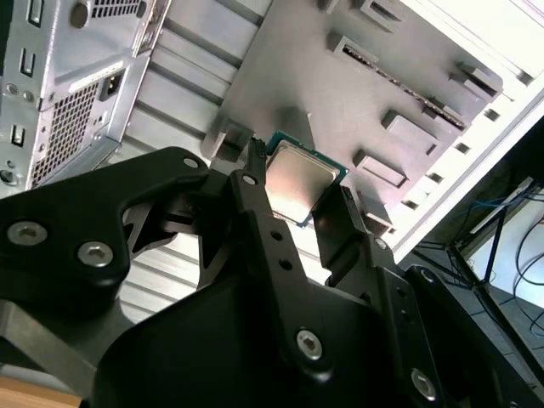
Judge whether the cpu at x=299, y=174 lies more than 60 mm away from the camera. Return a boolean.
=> True
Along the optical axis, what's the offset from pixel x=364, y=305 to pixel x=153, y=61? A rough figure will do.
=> Depth-wise, pixel x=153, y=61 exceeds pixel x=364, y=305 by 213 mm.
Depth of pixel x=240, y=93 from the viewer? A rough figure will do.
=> From the viewpoint of this photo, pixel x=240, y=93 is 311 mm away.
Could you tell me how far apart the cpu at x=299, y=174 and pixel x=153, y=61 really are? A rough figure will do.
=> As the crow flies, the cpu at x=299, y=174 to pixel x=153, y=61 is 222 mm.
